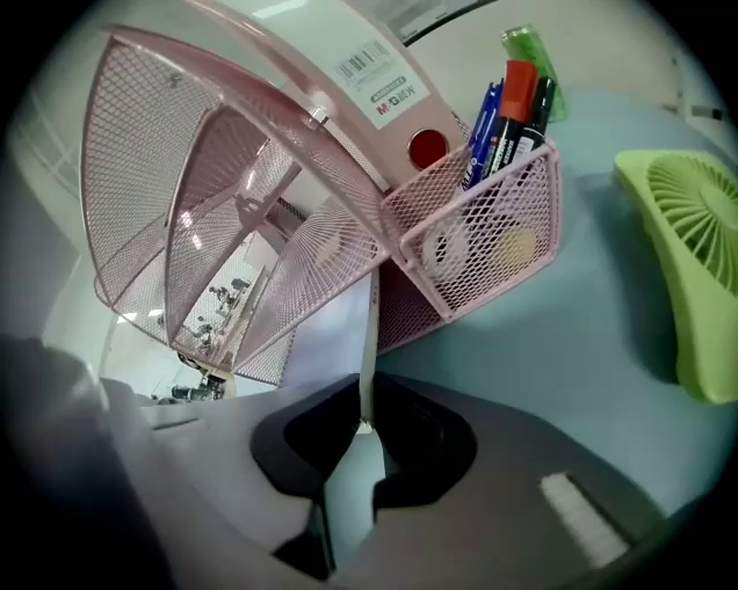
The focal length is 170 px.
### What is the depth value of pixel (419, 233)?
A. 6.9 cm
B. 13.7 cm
A

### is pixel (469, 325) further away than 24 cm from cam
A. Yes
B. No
B

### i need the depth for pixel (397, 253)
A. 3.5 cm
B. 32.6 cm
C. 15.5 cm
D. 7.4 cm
D

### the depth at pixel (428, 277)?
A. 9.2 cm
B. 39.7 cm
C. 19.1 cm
A

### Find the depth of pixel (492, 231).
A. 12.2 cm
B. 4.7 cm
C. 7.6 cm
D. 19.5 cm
C

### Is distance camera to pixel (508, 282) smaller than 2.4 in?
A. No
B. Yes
A

